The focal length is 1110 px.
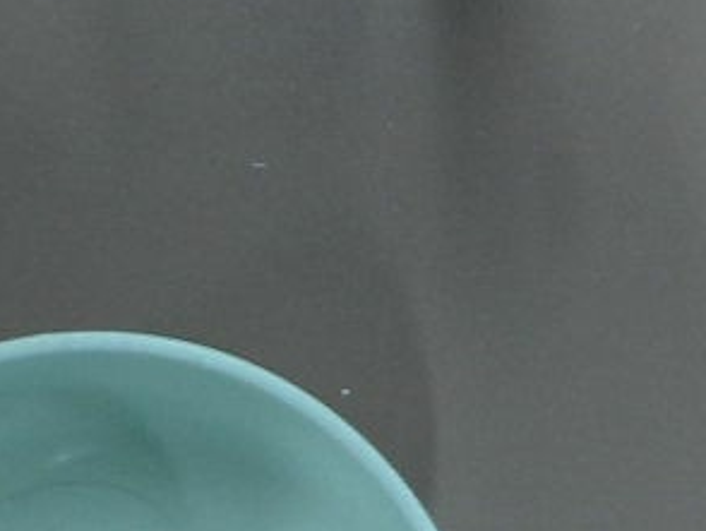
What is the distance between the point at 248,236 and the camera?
24.6cm

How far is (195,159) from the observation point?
0.805ft

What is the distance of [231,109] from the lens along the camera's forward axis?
24.5cm

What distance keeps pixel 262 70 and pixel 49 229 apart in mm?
59

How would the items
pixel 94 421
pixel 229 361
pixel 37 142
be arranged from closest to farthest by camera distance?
pixel 229 361 → pixel 94 421 → pixel 37 142

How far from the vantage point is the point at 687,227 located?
25.1 centimetres

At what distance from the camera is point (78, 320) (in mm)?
245

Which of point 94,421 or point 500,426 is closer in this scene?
point 94,421

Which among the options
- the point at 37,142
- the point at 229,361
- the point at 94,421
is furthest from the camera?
the point at 37,142

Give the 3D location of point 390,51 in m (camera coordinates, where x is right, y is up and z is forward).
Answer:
(0.008, 0.048, 0.246)

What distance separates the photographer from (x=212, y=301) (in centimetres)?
24.6

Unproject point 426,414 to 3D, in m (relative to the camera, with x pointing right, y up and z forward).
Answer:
(0.016, -0.032, 0.249)

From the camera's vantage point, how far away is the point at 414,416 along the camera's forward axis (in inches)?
9.81

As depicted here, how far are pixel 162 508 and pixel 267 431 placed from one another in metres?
0.047

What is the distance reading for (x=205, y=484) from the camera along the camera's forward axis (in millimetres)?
238

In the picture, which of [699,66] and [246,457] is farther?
[699,66]

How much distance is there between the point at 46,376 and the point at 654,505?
0.136 metres

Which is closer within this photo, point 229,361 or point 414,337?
point 229,361

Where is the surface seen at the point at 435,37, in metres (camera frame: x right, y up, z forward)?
(0.019, 0.051, 0.247)

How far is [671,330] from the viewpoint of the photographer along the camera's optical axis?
251 millimetres

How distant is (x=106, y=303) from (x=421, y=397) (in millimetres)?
72

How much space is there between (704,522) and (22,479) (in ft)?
0.484
